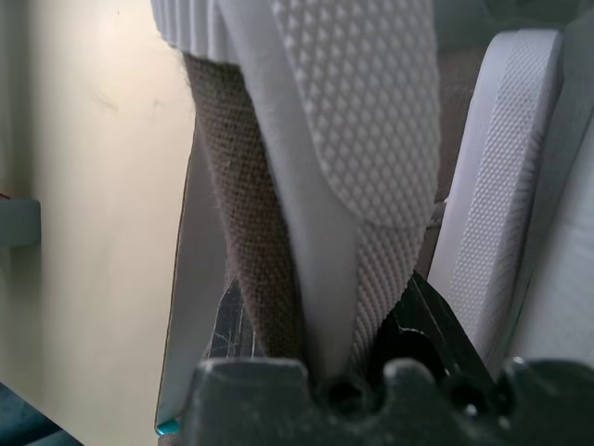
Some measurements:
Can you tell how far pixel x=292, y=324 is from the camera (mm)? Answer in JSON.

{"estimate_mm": 61}

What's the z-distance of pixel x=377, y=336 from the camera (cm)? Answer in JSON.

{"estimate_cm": 6.5}

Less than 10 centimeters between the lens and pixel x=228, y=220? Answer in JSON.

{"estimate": true}

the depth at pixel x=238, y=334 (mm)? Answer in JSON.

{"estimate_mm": 64}

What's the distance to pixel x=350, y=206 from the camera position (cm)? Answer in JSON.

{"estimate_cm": 5.8}

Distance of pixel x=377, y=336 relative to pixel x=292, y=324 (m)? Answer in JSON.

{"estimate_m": 0.016}

